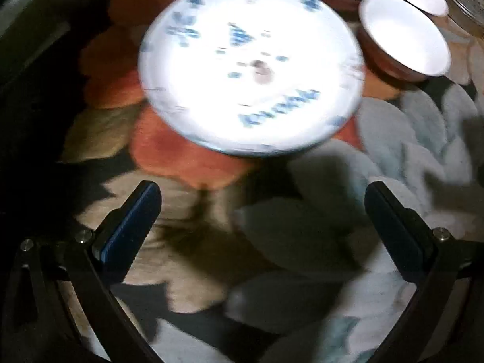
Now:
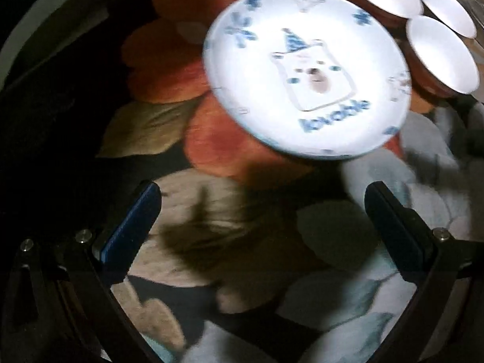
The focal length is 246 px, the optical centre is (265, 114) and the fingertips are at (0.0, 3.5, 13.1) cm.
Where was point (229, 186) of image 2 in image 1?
[172, 185]
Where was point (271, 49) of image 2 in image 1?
[214, 45]
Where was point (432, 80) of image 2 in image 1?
[392, 62]
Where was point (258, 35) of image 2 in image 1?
[201, 33]
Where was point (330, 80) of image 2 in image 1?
[274, 71]
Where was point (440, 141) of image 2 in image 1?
[408, 129]
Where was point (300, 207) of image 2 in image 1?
[244, 206]
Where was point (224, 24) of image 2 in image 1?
[165, 24]
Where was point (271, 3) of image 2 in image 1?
out of view
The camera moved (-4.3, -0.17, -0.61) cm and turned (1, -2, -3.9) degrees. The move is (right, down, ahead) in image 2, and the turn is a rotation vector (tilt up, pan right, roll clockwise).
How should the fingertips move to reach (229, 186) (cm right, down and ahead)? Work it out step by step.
Match in image 1: (172, 185)
Lens distortion: too large to triangulate
Estimated depth ≈ 18.6 cm
Right of the camera ≈ -2.8 cm
Down from the camera ≈ 5.6 cm
Offset = (right, down, depth) − fingertips = (-2.8, 5.6, 18.6) − (0.0, 3.5, 13.1) = (-2.8, 2.1, 5.5) cm
Between the fingers? no
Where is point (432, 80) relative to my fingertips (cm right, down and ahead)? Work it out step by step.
Match in image 1: (392, 62)
Lens distortion: too large to triangulate
Estimated depth ≈ 20.5 cm
Right of the camera ≈ 16.9 cm
Down from the camera ≈ -3.4 cm
Offset = (right, down, depth) − fingertips = (16.9, -3.4, 20.5) − (0.0, 3.5, 13.1) = (16.9, -6.9, 7.4) cm
Between the fingers? no
